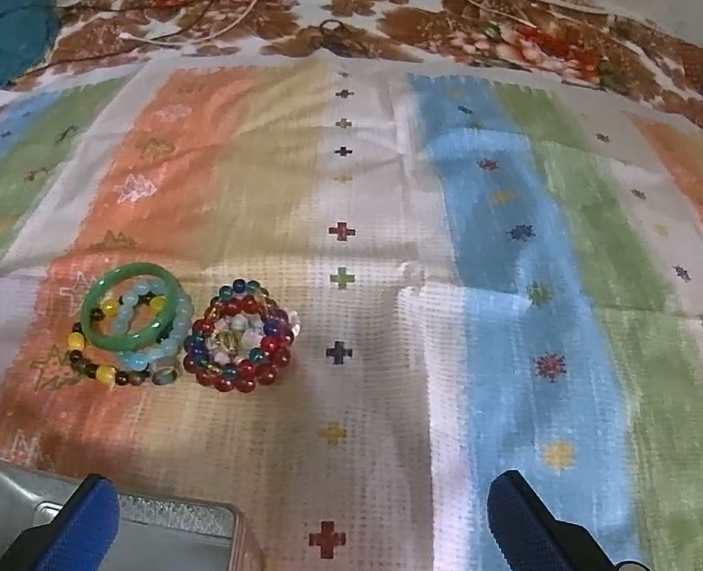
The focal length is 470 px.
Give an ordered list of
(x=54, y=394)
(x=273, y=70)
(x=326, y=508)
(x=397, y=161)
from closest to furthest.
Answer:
(x=326, y=508)
(x=54, y=394)
(x=397, y=161)
(x=273, y=70)

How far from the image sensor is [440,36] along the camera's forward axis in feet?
2.19

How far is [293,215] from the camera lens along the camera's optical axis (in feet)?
1.20

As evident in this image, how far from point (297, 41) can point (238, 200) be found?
1.317ft

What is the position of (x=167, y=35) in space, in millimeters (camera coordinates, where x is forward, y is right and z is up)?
(663, -293, 434)

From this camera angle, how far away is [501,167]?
42.9cm

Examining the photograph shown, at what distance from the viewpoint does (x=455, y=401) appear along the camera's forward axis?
0.27 meters

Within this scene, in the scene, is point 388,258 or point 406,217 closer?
point 388,258

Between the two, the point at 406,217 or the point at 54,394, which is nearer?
the point at 54,394

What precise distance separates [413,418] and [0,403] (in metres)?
0.27

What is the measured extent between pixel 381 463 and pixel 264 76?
1.608 feet

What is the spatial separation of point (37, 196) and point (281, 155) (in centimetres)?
25.1

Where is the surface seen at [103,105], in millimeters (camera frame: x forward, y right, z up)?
(506, -306, 242)

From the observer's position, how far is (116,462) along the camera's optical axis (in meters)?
0.23

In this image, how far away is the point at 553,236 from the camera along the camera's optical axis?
0.36 metres

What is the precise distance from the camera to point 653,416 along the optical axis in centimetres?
26.4

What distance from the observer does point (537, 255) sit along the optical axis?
1.109 ft
